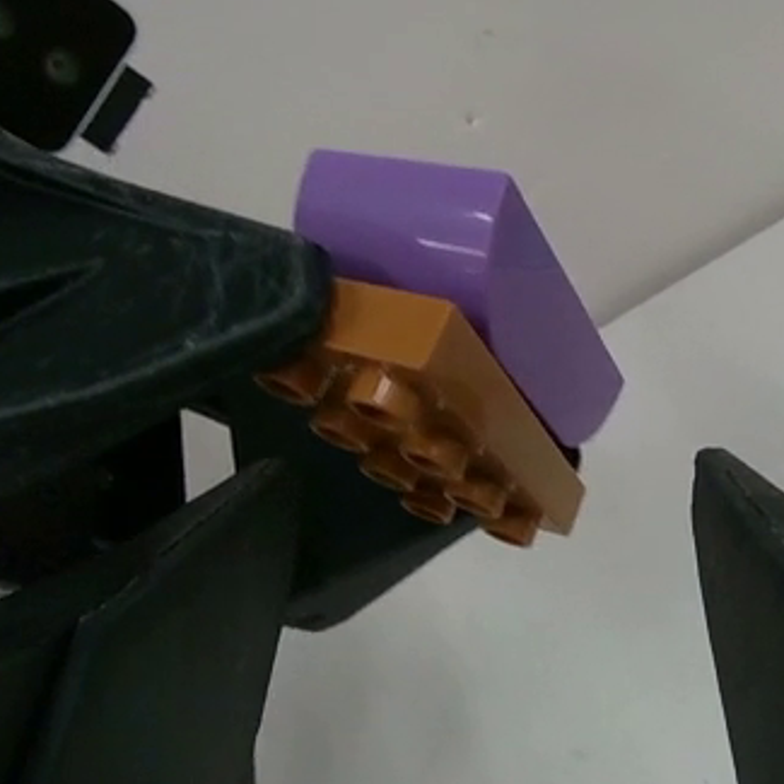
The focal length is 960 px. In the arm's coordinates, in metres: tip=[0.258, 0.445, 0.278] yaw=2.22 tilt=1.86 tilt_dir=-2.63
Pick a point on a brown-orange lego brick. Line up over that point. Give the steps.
Brown-orange lego brick: pixel (404, 384)
Where the gripper would land: (495, 472)
Offset right in the image: about 0.002 m
Offset up in the image: about -0.018 m, ignoring height (the point only appears above the landing spot because of the viewpoint)
Image right, in the arm's axes = (cos(yaw), sin(yaw)) = (cos(2.22), sin(2.22)) = (-0.605, 0.797)
Image up, in the arm's axes = (-sin(yaw), cos(yaw)) = (-0.797, -0.605)
Move = offset right * image right + offset up * image up = 0.002 * (-0.605, 0.797) + (-0.018) * (-0.797, -0.605) = (0.013, 0.012) m
Goal = tip + move = (0.258, 0.445) + (0.013, 0.012) = (0.271, 0.457) m
Distance to move = sqrt(0.013^2 + 0.012^2) = 0.018 m
Already lined up (within 0.02 m)? 0.018 < 0.02, so yes
